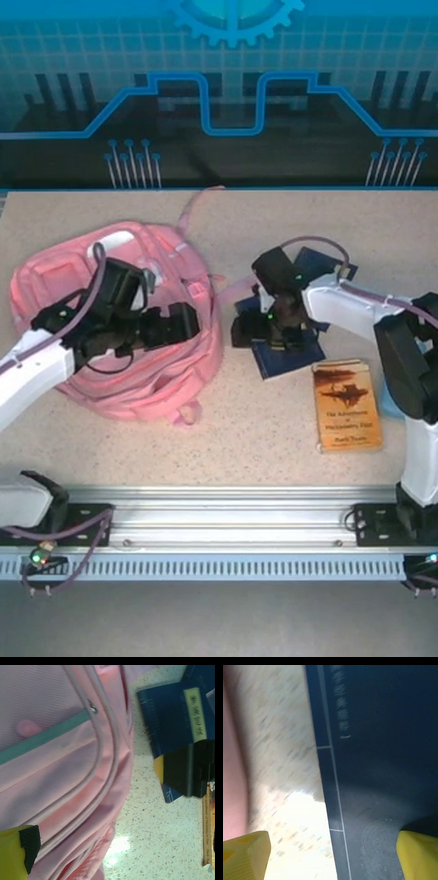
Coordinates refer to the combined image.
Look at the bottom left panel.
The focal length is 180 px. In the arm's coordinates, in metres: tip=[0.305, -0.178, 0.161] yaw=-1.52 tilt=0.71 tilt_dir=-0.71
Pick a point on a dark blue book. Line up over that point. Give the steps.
Dark blue book: pixel (178, 719)
Spot straight below the gripper: (80, 808)
Offset right in the picture ≈ 0.178 m
Offset up in the picture ≈ 0.121 m
Picture right, in the arm's axes = (cos(yaw), sin(yaw)) = (cos(-1.52), sin(-1.52)) = (0.051, -0.999)
Picture up, in the arm's axes = (-sin(yaw), cos(yaw)) = (0.999, 0.051)
Move = offset right * picture right + offset up * picture up = 0.178 * (0.051, -0.999) + 0.121 * (0.999, 0.051) = (0.130, -0.172) m
Target = tip + move = (0.305, -0.178) + (0.130, -0.172) = (0.435, -0.350) m
Length of the move = sqrt(0.130^2 + (-0.172)^2) = 0.216 m
Already lined up (within 0.02 m)? 0.216 >= 0.02, so no
